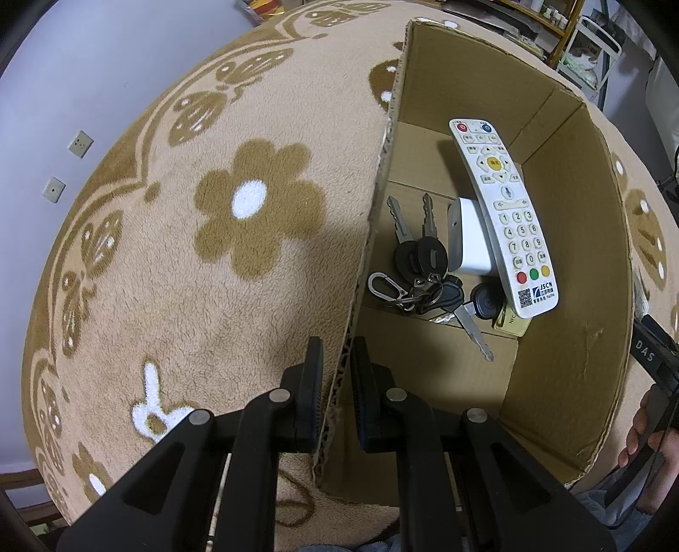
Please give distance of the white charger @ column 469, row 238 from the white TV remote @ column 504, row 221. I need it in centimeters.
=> approx 2.7 cm
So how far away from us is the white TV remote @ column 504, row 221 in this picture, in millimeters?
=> The depth is 135 mm.
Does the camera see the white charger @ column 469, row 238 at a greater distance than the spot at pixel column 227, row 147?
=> no
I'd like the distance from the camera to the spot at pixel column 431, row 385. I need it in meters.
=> Estimated at 0.165 m.
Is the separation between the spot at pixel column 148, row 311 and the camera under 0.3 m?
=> yes
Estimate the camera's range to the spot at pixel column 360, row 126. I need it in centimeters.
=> 20.1 cm.
